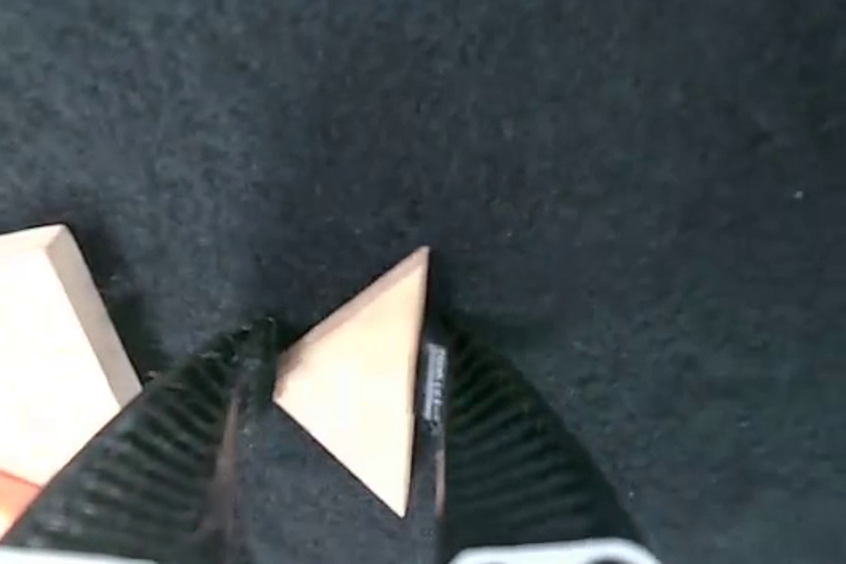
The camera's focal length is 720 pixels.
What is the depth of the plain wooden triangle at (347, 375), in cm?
11.5
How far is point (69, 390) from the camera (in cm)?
11.7
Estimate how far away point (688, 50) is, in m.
0.091
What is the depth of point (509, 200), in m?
0.102
